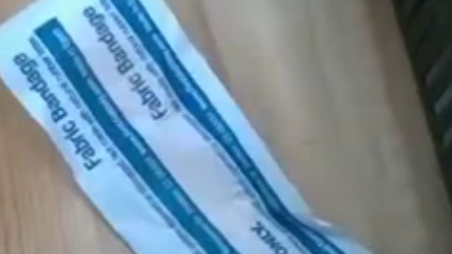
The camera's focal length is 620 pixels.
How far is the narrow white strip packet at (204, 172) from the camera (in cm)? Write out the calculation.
True size ≈ 3.2 cm
Endpoints: (124, 238), (254, 132)
Size in pixels = √((254 − 124)² + (238 − 132)²) = 168 px
Depth = focal length × true size / size in pixels = 620 × 3.2 / 168 = 11.8 cm
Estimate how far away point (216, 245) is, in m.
0.11
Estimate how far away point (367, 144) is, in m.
0.12
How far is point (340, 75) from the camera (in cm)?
12.6
